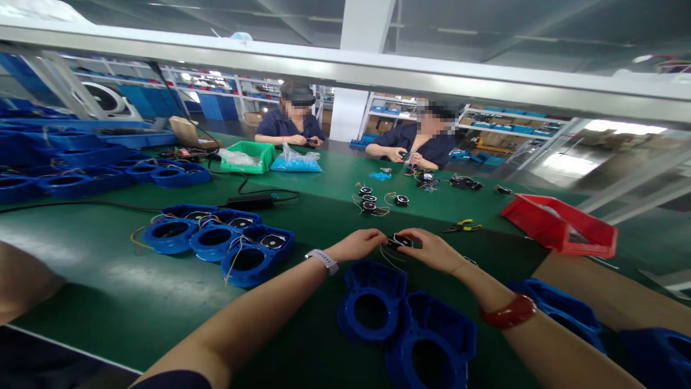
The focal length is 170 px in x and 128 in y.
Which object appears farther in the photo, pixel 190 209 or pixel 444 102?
pixel 444 102

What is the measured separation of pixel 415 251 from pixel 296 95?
1153mm

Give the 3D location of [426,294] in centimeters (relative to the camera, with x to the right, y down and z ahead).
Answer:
(14.5, 22.4, 29.2)

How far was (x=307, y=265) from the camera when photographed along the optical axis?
25.5cm

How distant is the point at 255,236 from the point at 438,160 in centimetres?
112.2

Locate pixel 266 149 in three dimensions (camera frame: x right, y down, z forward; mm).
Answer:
(-326, -268, 720)

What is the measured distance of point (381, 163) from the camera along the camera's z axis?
1116 millimetres

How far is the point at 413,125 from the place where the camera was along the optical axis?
0.976m

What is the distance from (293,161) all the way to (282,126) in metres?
0.537

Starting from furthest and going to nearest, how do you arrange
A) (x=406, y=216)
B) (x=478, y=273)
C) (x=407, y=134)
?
(x=407, y=134)
(x=406, y=216)
(x=478, y=273)

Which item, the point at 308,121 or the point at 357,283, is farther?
the point at 308,121

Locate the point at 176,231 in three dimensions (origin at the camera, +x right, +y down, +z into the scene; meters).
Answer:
(-0.404, 0.112, 0.407)

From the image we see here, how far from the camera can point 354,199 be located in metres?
0.602

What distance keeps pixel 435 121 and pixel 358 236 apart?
1.156 m

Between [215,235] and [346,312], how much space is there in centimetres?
33.8

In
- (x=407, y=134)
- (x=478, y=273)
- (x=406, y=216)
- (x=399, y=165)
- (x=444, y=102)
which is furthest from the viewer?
(x=399, y=165)

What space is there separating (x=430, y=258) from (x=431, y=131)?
1.041 m

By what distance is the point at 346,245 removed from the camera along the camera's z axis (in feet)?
0.946

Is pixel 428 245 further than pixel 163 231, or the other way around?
pixel 163 231

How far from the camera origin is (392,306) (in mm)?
272

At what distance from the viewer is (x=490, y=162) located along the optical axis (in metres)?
4.416

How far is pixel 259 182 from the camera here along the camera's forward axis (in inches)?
27.22

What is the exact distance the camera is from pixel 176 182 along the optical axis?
1.772ft
